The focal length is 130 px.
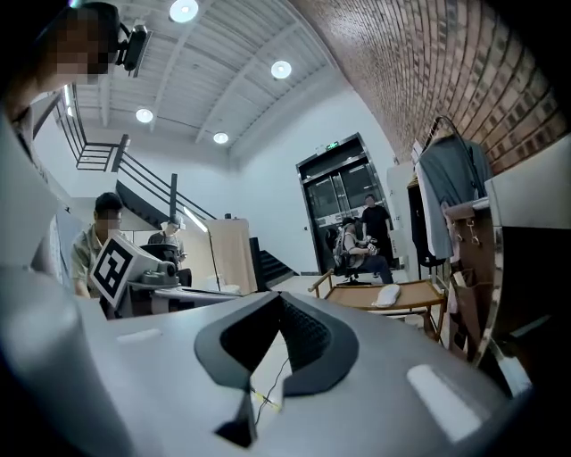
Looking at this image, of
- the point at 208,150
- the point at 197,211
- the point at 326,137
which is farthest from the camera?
the point at 208,150

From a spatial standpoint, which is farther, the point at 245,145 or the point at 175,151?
the point at 245,145

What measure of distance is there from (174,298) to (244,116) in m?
6.065

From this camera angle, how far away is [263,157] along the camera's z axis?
457.1 cm

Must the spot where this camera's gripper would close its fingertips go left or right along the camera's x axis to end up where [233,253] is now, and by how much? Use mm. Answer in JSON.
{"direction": "left", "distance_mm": 1117}

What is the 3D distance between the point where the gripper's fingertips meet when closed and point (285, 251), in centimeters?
412.5

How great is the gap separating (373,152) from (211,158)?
18.584 ft

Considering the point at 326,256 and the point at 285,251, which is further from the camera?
the point at 285,251

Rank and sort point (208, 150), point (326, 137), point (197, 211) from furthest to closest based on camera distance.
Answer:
point (208, 150) > point (197, 211) > point (326, 137)

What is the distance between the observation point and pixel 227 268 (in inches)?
110.09

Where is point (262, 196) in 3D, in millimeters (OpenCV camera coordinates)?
(-700, -1046, 4652)

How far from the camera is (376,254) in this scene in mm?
1762

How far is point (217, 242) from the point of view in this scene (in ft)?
9.037

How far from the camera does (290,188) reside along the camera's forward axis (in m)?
3.966

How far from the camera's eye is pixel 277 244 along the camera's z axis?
171.06 inches

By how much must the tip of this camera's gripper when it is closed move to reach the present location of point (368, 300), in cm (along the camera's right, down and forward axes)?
(49.0, 36.6, 52.1)

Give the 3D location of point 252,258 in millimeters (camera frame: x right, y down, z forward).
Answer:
(-744, 782, 3180)

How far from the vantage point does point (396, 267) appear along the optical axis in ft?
7.468

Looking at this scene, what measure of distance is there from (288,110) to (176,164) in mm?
4343

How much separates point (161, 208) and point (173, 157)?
213.1 centimetres

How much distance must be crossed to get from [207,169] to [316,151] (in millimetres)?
4069

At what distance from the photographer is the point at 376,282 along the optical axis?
6.656ft

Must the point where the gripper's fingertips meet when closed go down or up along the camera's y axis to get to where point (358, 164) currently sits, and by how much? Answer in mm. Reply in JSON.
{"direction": "up", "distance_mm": 1604}

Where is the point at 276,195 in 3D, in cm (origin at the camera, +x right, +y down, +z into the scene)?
(-20.9, -99.3, 430.1)

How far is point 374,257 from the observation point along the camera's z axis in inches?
68.65

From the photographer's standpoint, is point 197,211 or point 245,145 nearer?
point 197,211

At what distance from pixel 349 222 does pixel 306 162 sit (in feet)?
7.829
